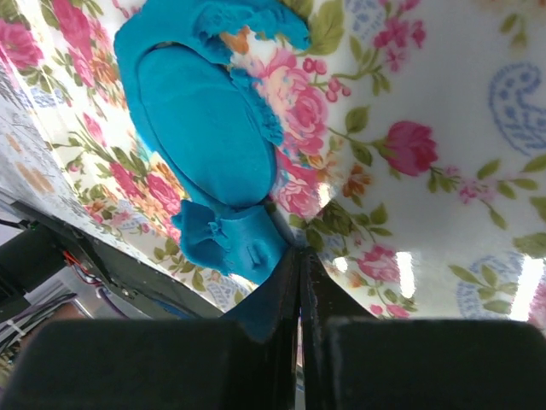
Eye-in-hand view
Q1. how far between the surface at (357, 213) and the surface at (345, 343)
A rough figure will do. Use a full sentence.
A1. The surface at (357, 213) and the surface at (345, 343) sit about 91 mm from each other.

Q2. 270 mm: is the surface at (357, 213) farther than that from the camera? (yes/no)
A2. no

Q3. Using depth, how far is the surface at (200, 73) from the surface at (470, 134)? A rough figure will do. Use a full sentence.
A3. From the surface at (200, 73) to the surface at (470, 134) it is 83 mm.

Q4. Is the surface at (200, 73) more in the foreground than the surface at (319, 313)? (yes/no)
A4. no

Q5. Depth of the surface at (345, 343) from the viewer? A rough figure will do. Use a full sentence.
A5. The scene depth at the surface at (345, 343) is 32 mm.

